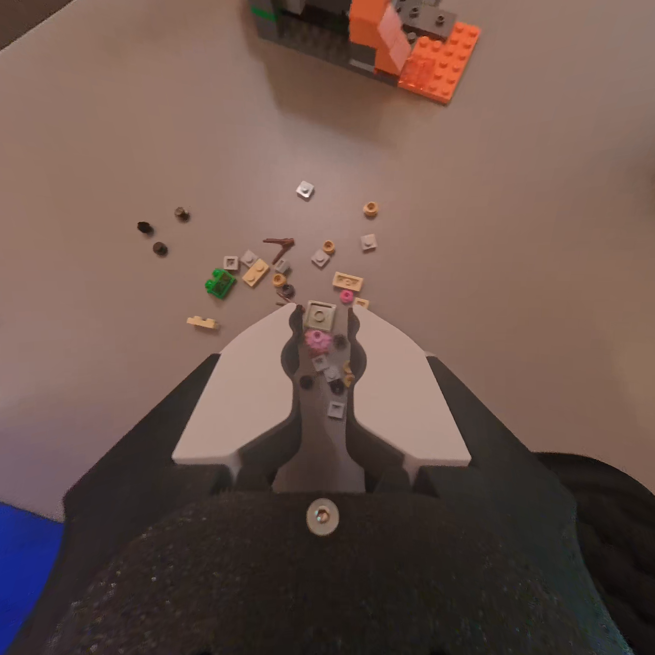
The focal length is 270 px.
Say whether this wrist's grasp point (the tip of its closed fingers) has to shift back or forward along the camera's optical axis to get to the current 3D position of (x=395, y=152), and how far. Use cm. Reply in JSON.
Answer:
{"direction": "forward", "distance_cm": 2.3}

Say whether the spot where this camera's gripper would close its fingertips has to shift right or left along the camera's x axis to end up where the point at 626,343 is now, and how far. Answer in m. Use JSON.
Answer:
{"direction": "right", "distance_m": 0.163}

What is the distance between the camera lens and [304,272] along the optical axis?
16.5cm

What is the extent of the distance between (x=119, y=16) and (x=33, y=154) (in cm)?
11.0

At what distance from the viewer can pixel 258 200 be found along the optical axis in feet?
0.558

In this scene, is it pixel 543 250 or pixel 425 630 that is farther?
pixel 543 250

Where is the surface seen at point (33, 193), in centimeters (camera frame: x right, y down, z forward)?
(-19.2, -8.8, 18.0)

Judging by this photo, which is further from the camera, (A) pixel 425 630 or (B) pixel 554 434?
(B) pixel 554 434

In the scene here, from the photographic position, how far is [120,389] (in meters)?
0.167

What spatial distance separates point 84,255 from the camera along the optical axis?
0.573 ft

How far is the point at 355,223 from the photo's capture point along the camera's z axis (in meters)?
0.165

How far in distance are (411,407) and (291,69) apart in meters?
0.215

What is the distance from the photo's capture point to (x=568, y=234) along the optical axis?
15.5cm

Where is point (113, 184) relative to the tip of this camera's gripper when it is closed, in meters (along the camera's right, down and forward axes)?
(-0.137, -0.083, 0.033)

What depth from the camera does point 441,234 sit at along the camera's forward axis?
161 mm

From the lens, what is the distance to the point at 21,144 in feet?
0.601

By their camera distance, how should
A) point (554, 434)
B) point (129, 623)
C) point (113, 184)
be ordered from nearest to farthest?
point (129, 623) → point (554, 434) → point (113, 184)

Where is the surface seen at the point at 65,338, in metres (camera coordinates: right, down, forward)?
(-0.163, 0.007, 0.171)

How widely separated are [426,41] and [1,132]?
0.281 metres

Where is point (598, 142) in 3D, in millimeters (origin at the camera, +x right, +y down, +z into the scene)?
(155, -106, 158)

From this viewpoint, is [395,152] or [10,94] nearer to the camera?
[395,152]

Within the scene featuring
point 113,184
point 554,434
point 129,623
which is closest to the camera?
point 129,623

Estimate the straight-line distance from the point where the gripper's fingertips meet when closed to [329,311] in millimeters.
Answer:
17

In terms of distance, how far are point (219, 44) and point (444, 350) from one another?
24.1cm

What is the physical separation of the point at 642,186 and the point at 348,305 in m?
0.177

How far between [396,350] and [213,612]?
0.078 m

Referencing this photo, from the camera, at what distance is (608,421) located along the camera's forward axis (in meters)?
0.146
